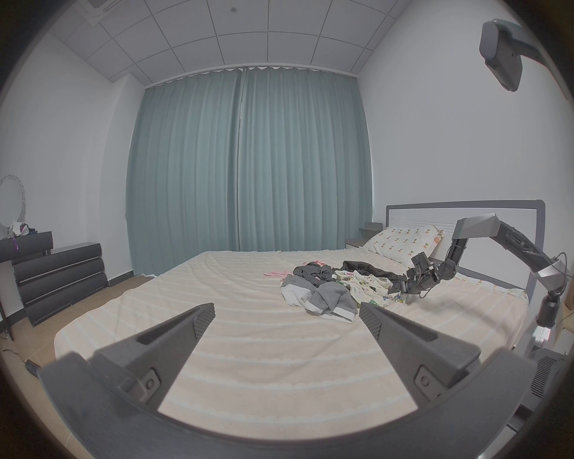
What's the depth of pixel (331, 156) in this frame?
The range from the camera to pixel (331, 156) is 173 centimetres.
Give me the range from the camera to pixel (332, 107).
The range from the camera to pixel (332, 107) is 167 centimetres.
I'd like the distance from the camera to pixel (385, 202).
Pixel (385, 202) is at a depth of 158 centimetres.
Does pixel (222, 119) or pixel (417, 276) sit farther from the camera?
In this photo, of pixel (222, 119) and pixel (417, 276), the more distant one is pixel (222, 119).
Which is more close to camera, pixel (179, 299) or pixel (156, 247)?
When pixel (179, 299) and pixel (156, 247) are compared by distance to the camera, the closer is pixel (179, 299).
